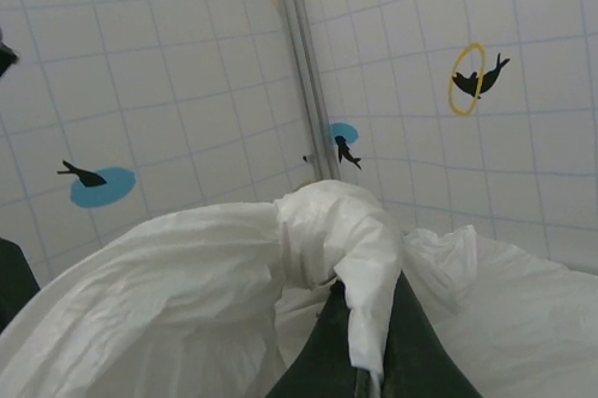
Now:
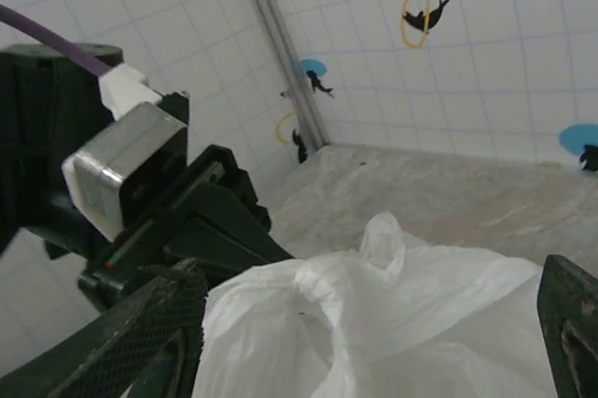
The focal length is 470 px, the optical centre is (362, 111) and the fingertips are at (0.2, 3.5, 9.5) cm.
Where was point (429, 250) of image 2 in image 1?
[520, 258]
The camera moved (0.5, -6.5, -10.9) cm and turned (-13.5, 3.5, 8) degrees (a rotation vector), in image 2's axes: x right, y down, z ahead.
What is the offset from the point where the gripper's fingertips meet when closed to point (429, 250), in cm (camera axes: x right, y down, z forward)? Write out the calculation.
Same point in image 1: (520, 258)
Lens distortion: small
Without the rotation = (520, 258) rotated by (13.5, -3.5, -8) degrees = (494, 122)
Disparity in y = 122 - 250 = -128 px
Pixels from centre = 122 - 111 = 11 px
Depth = (focal length * move down - pixels from centre * move ahead) / disparity = (470 * (-6.5) - 11 * (-10.9)) / (-128) = (-3055 - (-119.9)) / (-128) = -2935.1 / (-128) = 22.9 cm
Right of the camera = (x - centre x) * depth / focal length = (429 - 362) * 22.9 / 470 = 3.3 cm
Down from the camera = (y - centre y) * depth / focal length = (250 - 111) * 22.9 / 470 = 6.8 cm
From the fingertips = (right, down, depth) - fingertips = (3.3, 6.8, 22.9) - (0.2, 3.5, 9.5) = (3.1, 3.3, 13.4) cm
Between the fingers? no
